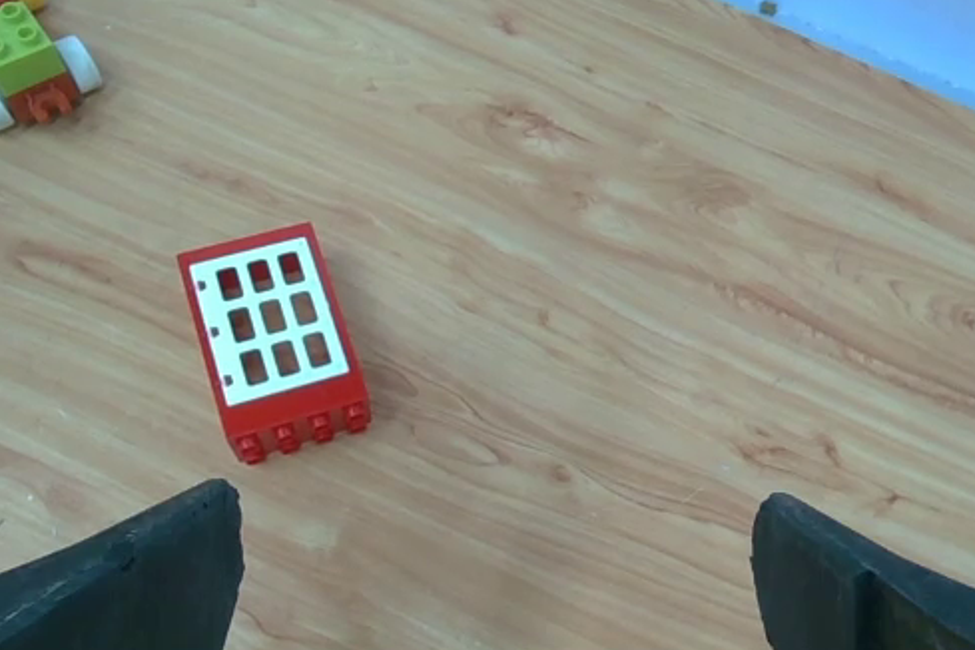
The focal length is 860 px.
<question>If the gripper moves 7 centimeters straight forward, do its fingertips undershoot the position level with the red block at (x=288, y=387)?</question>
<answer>Yep.</answer>
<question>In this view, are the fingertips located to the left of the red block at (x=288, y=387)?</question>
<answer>Nope.</answer>
